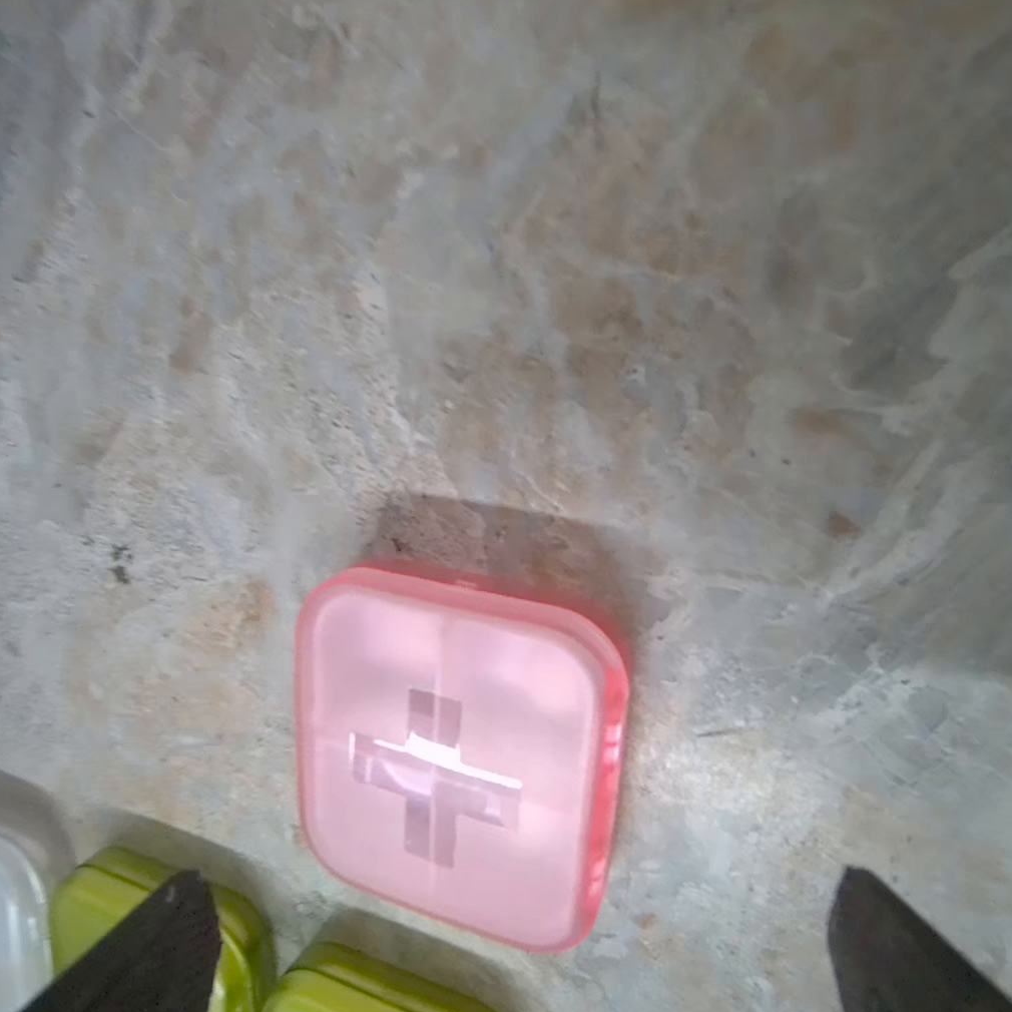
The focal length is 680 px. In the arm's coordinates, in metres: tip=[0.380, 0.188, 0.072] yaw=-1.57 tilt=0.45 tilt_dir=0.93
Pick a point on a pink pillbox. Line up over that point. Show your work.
Pink pillbox: pixel (456, 685)
Where the gripper would land: (584, 759)
Gap right in the image ≈ -0.027 m
Gap up in the image ≈ 0.009 m
Image right, in the arm's axes = (cos(yaw), sin(yaw)) = (cos(-1.57), sin(-1.57)) = (0.001, -1.000)
Image up, in the arm's axes = (-sin(yaw), cos(yaw)) = (1.000, 0.001)
Move = gap right × image right + gap up × image up = -0.027 × (0.001, -1.000) + 0.009 × (1.000, 0.001) = (0.009, 0.027) m
New position = tip + move = (0.380, 0.188) + (0.009, 0.027) = (0.389, 0.215) m
Distance to move = √(0.009² + 0.027²) = 0.028 m
Already lined up (within 0.02 m)? 0.028 ≥ 0.02, so no
